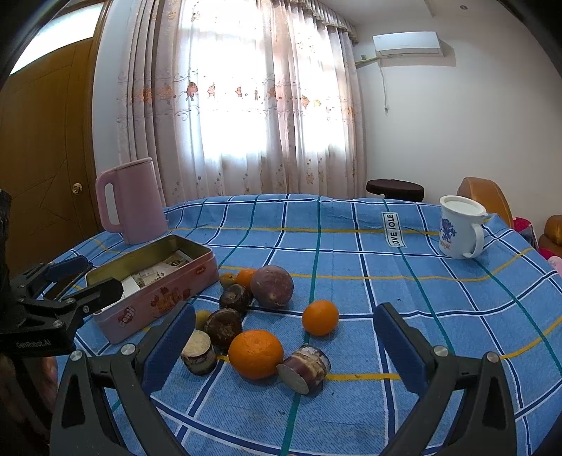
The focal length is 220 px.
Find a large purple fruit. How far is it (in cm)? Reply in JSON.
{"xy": [272, 286], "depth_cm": 23.0}
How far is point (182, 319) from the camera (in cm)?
8.9
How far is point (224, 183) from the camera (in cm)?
132.1
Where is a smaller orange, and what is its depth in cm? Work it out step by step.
Position in the image: (320, 317)
Edges: (301, 318), (339, 318)
Size in pixels = 339 − 301 = 38 px
Physical size ≈ 3.7 cm
Depth = focal length × physical size / size in pixels = 220 × 3.7 / 38 = 21.4 cm
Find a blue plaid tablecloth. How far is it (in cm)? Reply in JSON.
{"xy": [422, 298], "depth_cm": 22.6}
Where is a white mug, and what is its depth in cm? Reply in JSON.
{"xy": [460, 228], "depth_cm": 27.6}
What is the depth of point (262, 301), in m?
0.234
